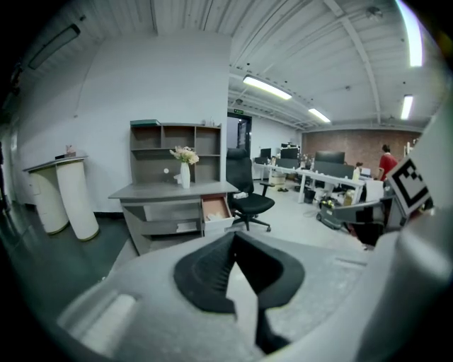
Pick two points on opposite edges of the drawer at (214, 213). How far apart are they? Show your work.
Physical size ≈ 20.8 cm
Edge pixels: (203, 214), (230, 212)
Size in pixels = √((230 - 203)² + (214 - 212)²) = 27 px
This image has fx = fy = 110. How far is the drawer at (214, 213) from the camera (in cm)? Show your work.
Depth = focal length × physical size / size in pixels = 110 × 20.8 / 27 = 84.7 cm
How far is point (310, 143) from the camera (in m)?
4.03
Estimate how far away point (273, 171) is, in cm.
309.9
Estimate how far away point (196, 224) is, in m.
1.03
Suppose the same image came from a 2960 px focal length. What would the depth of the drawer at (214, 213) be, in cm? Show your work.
Depth = focal length × physical size / size in pixels = 2960 × 20.8 / 27 = 2280.3 cm
